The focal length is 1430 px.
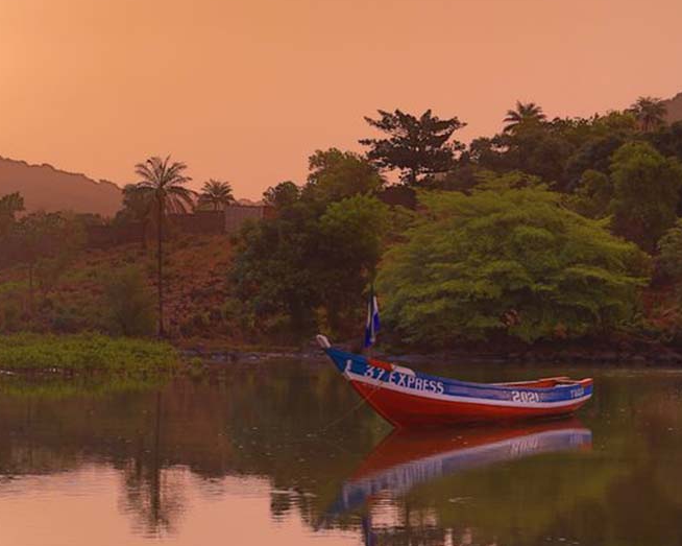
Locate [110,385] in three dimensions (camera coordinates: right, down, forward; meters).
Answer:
(-7.96, 3.88, 48.74)

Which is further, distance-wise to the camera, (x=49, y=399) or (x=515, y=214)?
(x=515, y=214)

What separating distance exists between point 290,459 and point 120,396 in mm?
17396

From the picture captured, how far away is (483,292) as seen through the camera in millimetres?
68422

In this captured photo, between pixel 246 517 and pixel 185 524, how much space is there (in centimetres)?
106

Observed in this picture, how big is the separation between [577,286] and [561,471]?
45050 millimetres

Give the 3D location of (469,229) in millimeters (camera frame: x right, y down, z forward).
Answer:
(6477, -2188, 72782)

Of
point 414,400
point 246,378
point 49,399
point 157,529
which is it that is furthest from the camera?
point 246,378

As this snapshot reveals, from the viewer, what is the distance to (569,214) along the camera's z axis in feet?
241

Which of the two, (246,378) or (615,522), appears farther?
(246,378)

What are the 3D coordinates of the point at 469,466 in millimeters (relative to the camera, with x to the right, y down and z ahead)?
(2404, 3605, 26686)

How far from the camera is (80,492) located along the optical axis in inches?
878

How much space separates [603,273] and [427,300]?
8969 mm

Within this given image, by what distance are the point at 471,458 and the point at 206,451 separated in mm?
5313

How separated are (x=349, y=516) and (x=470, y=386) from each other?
1320 cm

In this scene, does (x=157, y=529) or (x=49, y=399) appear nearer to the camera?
(x=157, y=529)

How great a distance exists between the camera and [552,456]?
93.0 ft

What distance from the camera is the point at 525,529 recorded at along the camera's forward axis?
1947cm

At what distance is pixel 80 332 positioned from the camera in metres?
72.6

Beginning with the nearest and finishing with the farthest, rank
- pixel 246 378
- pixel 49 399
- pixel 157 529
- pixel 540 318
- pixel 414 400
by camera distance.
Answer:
pixel 157 529 → pixel 414 400 → pixel 49 399 → pixel 246 378 → pixel 540 318

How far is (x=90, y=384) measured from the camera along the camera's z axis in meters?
49.1

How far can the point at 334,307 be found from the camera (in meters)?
79.1

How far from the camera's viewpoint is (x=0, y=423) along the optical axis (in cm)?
3357
